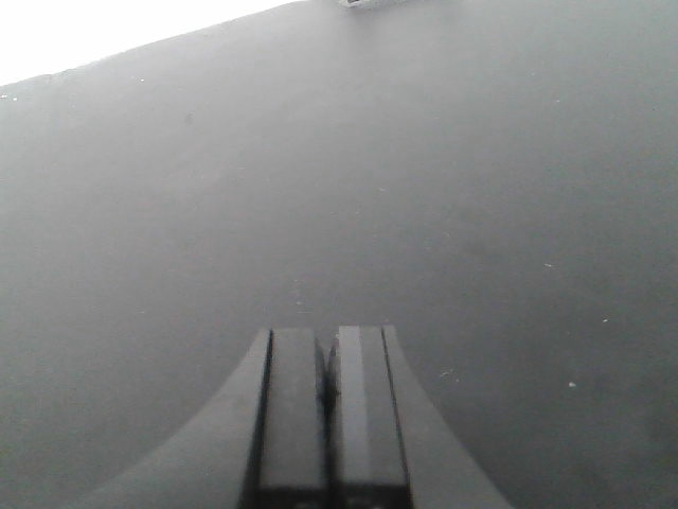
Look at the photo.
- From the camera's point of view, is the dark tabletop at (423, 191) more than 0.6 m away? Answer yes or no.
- No.
